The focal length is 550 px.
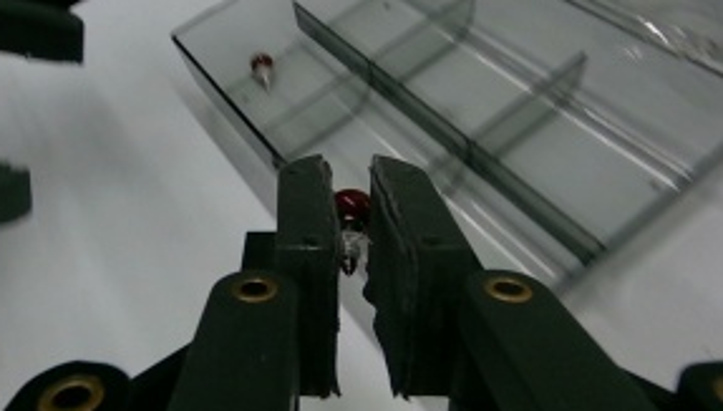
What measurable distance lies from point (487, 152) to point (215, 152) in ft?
0.404

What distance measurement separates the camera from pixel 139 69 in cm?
28.8

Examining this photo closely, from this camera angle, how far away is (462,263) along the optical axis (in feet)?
0.261

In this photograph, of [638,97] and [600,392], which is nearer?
[600,392]

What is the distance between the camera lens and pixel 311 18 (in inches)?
9.85

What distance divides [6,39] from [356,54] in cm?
15.0

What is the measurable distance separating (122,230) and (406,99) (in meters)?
0.136

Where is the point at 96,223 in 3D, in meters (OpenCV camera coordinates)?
(-0.120, 0.008, 0.238)

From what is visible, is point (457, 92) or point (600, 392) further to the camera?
point (457, 92)

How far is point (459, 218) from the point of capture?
210 millimetres

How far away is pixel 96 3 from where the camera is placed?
32.7cm

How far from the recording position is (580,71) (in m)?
0.216

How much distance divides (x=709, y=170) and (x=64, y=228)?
0.255m

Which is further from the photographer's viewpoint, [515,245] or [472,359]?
[515,245]

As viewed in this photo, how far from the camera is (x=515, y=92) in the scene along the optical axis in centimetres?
23.7

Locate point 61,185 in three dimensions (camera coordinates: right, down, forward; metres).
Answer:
(-0.146, -0.010, 0.252)

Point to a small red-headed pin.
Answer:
[351,205]

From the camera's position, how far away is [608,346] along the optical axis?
18.4 cm
